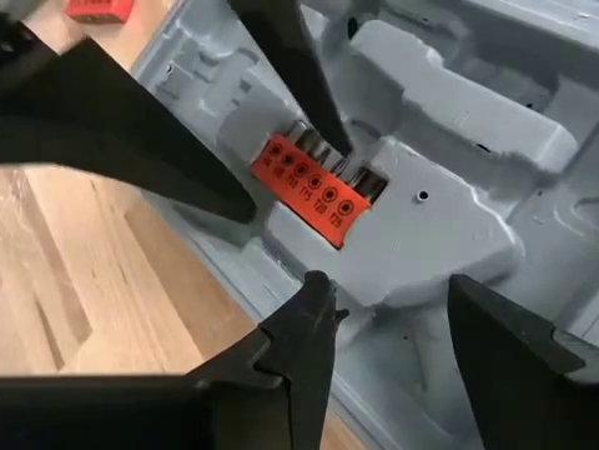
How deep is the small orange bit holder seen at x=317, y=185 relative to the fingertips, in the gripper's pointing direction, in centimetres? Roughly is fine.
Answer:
The small orange bit holder seen at x=317, y=185 is 4cm ahead.
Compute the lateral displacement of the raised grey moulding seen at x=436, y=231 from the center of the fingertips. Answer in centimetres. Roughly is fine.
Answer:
Just about 1cm right.
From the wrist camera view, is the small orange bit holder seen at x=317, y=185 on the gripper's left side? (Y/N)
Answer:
Y
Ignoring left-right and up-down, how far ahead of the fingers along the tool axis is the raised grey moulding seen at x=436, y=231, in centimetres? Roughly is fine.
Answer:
1cm or so.
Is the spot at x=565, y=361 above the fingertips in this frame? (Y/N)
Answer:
N.
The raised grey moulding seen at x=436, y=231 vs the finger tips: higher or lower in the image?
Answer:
In the image, the raised grey moulding seen at x=436, y=231 appears higher than the finger tips.
